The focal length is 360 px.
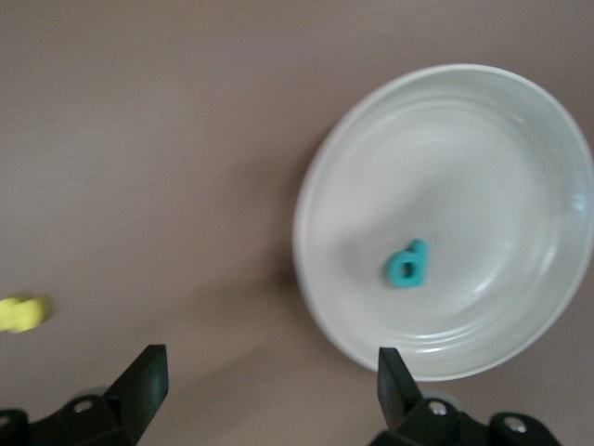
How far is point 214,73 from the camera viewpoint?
0.211 m

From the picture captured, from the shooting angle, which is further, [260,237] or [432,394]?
[432,394]

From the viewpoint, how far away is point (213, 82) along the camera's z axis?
21.1 cm

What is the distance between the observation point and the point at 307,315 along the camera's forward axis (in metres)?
0.245

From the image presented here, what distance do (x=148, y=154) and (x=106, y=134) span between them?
0.026 metres

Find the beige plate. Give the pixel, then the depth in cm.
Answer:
(326, 185), 21.4 cm

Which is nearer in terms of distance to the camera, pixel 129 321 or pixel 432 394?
pixel 129 321

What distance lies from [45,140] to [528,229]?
314 millimetres

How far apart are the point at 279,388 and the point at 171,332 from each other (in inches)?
3.37

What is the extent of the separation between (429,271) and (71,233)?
23.1 centimetres

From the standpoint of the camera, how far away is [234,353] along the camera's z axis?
24.3 centimetres

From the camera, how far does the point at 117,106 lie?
0.679 feet

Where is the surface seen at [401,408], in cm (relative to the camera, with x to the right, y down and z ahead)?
(3.3, 5.9, 11.5)

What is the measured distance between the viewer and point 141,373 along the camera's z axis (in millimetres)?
125

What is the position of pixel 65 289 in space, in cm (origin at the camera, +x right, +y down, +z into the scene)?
(-14.6, 4.0, 22.2)

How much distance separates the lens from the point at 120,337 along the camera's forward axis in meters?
0.232

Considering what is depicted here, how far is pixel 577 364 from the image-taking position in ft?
0.926

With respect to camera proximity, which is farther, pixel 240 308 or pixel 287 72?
pixel 240 308
